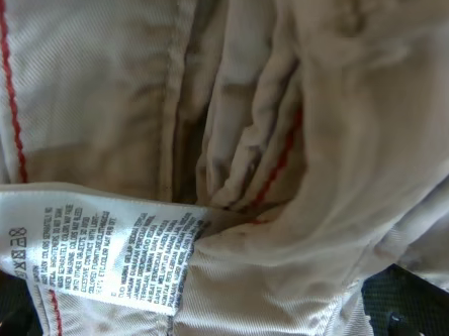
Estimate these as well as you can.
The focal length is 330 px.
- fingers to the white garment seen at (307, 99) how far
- Approximately 57 millimetres.
